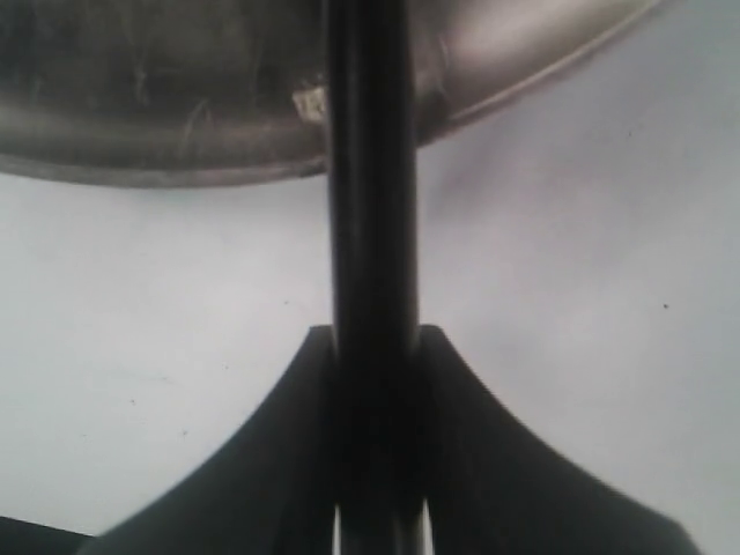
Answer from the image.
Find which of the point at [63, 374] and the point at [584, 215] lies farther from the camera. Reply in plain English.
The point at [63, 374], I'd say.

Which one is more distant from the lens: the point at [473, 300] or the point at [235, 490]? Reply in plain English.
The more distant is the point at [473, 300].

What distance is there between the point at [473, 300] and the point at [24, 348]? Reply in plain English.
roughly 122 millimetres

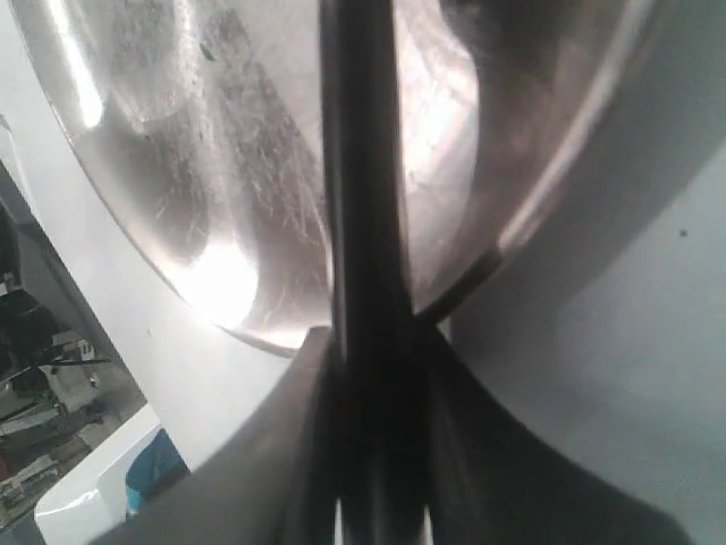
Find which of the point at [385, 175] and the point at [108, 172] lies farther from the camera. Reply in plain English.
The point at [108, 172], I'd say.

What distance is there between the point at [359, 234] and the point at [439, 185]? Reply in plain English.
roughly 20 millimetres

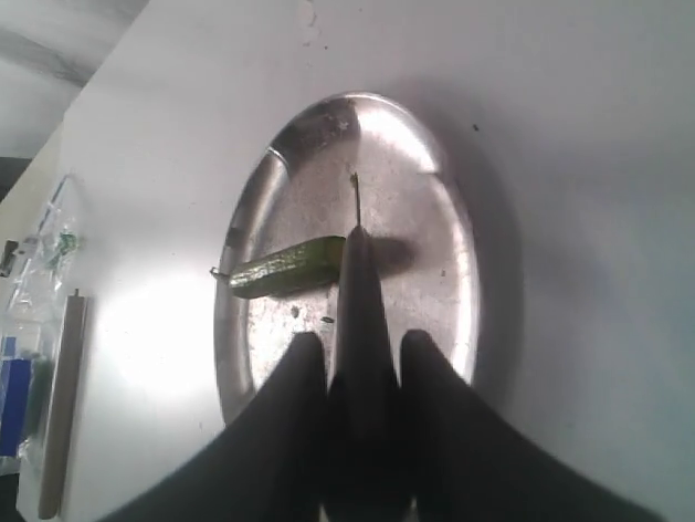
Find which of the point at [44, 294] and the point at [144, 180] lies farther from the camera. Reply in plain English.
The point at [44, 294], I'd say.

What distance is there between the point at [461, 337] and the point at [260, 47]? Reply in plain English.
roughly 332 millimetres

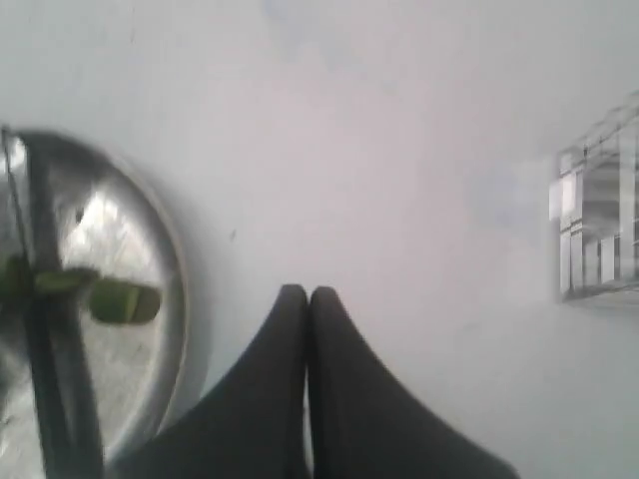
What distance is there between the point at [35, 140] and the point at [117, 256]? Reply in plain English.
roughly 100 millimetres

